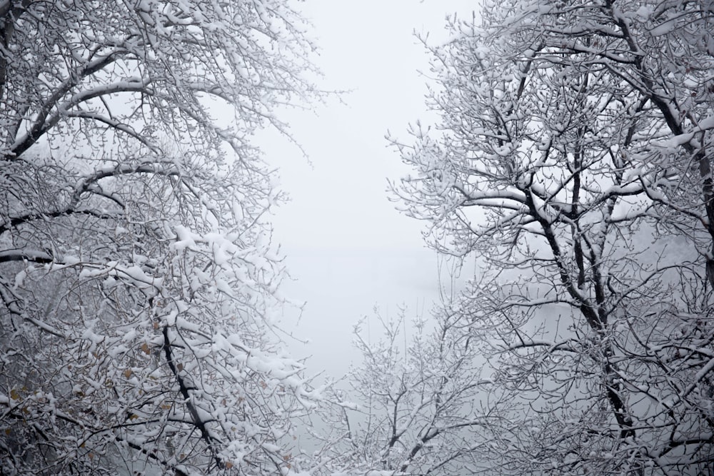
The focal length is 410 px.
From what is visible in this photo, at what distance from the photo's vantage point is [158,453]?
265 centimetres

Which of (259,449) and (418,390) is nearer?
(259,449)

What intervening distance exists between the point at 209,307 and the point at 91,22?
315 centimetres

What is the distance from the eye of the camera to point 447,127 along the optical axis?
546cm

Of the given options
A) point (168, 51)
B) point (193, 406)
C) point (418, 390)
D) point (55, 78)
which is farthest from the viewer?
point (418, 390)

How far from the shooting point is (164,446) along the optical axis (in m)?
2.72

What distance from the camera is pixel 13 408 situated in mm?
2436

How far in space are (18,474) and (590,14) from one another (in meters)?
5.58

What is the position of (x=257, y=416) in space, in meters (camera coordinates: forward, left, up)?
(2.87, 0.70, -1.26)

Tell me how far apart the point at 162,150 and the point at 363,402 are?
897 cm

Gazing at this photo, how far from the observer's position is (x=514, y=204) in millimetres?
5453

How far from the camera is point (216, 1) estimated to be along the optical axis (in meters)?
3.72

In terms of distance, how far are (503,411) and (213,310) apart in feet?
21.6

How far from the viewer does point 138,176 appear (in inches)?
176

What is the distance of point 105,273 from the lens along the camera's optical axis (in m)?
2.33

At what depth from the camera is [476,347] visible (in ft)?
32.4

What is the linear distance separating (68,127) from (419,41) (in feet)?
14.5

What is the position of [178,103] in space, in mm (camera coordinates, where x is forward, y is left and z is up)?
(4082, 1799, 1350)

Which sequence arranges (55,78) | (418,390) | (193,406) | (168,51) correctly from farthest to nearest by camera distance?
(418,390), (55,78), (168,51), (193,406)

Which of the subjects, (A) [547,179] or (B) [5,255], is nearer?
(B) [5,255]

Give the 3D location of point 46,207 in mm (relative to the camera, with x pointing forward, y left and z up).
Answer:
(4148, 3178, 314)

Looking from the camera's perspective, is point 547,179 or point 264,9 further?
point 547,179

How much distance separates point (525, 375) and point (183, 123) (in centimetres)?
505
